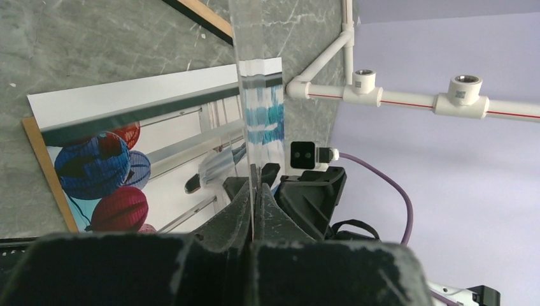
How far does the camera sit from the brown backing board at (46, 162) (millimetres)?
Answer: Close to 224mm.
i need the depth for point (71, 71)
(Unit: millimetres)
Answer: I'd say 233mm.
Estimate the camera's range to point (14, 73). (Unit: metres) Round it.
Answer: 0.20m, roughly.
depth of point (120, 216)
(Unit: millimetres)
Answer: 288mm, roughly.
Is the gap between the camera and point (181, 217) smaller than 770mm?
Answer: yes
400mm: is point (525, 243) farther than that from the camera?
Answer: yes
